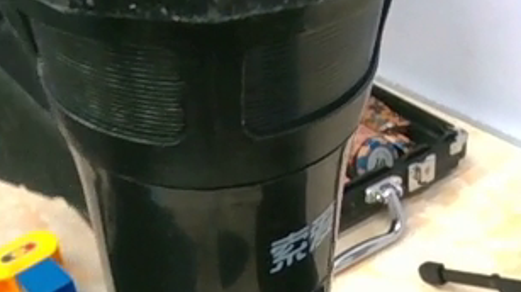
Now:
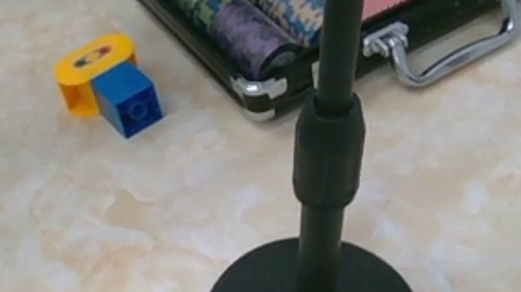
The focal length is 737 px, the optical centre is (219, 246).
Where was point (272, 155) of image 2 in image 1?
out of view
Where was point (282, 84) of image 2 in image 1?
hidden
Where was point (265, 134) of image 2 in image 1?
out of view
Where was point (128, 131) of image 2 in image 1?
out of view
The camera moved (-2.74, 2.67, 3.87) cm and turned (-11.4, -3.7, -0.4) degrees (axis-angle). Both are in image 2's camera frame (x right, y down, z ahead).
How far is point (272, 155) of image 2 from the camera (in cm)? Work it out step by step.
In image 1: out of view, so can't triangulate
Estimated depth ≈ 48.3 cm
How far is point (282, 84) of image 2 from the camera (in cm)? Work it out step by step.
In image 1: hidden, so can't triangulate
Estimated depth ≈ 47.5 cm
